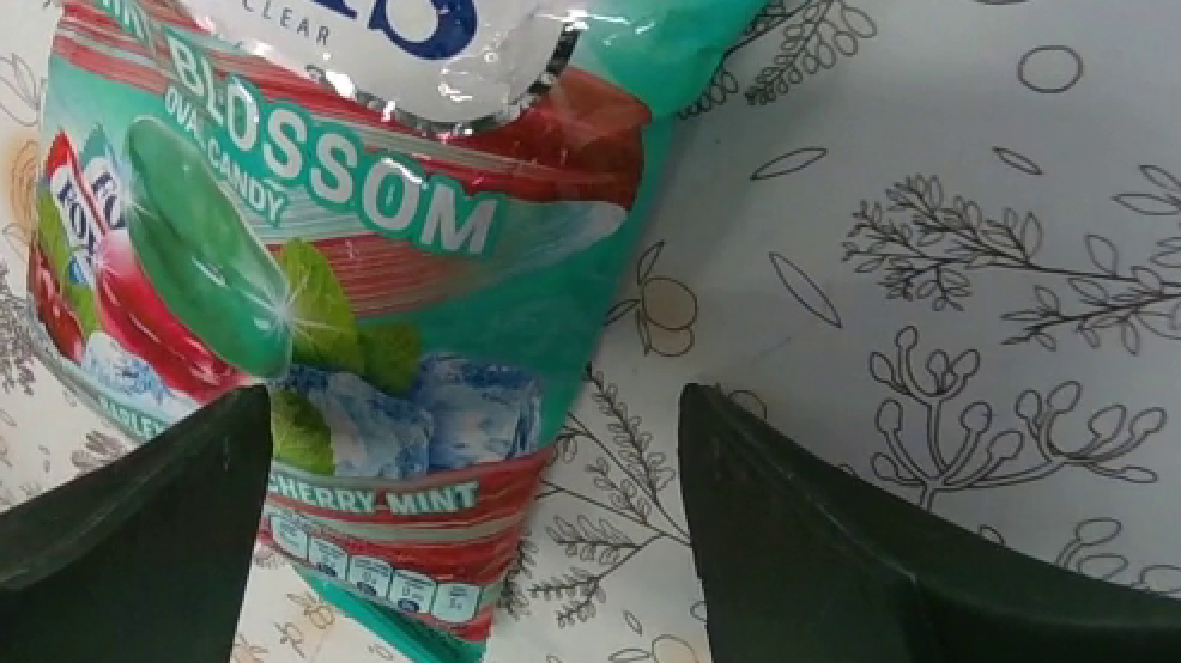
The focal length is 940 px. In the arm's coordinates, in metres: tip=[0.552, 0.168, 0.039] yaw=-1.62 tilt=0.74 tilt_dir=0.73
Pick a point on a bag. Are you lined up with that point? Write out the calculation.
Bag: at (386, 41)
Going straight down, the gripper lands at: (471, 406)
Error right in the picture ≈ -0.004 m
Error up in the picture ≈ 0.058 m
Picture right, in the arm's axes = (cos(yaw), sin(yaw)) = (cos(-1.62), sin(-1.62)) = (-0.049, -0.999)
Picture up, in the arm's axes = (-sin(yaw), cos(yaw)) = (0.999, -0.049)
Move = error right × picture right + error up × picture up = -0.004 × (-0.049, -0.999) + 0.058 × (0.999, -0.049) = (0.058, 0.001) m
Goal = tip + move = (0.552, 0.168) + (0.058, 0.001) = (0.610, 0.169) m
Distance to move = √(0.058² + 0.001²) = 0.058 m
Lined up (within 0.02 m)? 0.058 ≥ 0.02, so no
